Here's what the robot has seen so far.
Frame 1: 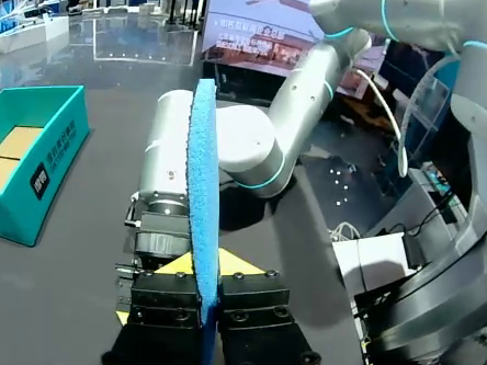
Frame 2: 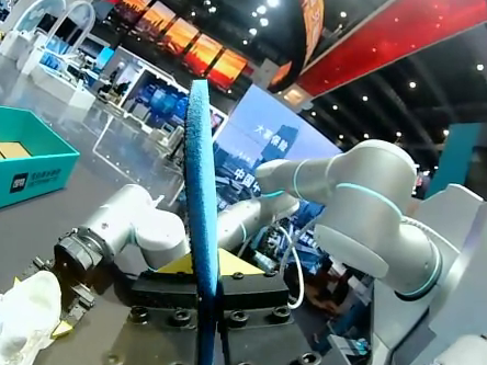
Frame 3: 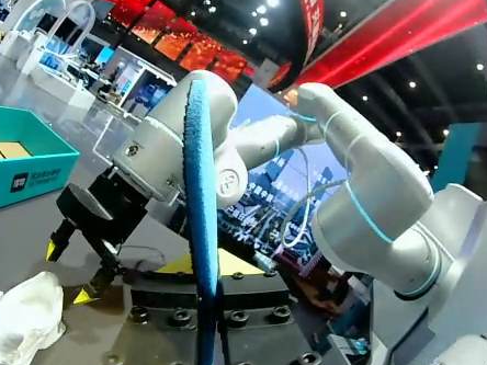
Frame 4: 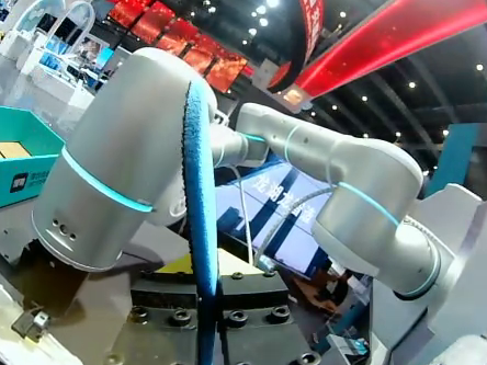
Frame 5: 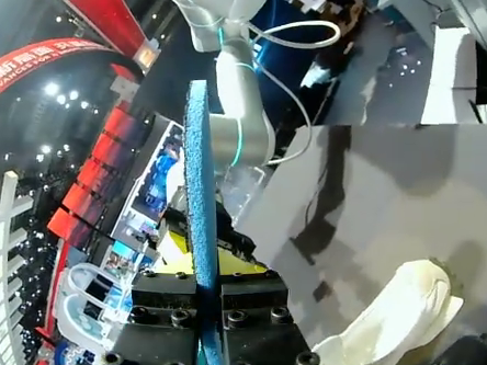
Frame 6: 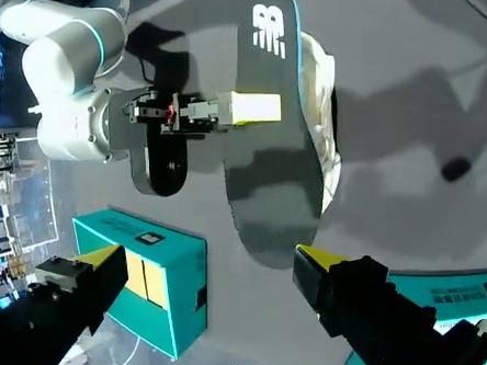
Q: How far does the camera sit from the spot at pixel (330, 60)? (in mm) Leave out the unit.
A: 331
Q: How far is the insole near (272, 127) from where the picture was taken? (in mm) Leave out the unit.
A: 188
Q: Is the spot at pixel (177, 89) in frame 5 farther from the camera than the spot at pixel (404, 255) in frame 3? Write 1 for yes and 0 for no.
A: 1
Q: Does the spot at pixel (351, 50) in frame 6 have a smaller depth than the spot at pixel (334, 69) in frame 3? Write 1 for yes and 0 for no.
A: 1
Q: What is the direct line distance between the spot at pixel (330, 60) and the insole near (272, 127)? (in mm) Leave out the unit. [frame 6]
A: 247
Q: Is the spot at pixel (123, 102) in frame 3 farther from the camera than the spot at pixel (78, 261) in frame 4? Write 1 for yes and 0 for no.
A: 1
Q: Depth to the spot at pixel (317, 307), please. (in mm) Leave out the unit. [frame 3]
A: 2981
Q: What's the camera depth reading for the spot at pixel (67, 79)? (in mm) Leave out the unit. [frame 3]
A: 3616
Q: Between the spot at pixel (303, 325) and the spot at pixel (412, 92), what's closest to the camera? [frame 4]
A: spot at pixel (303, 325)
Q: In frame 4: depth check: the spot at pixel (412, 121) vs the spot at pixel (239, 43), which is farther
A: spot at pixel (239, 43)
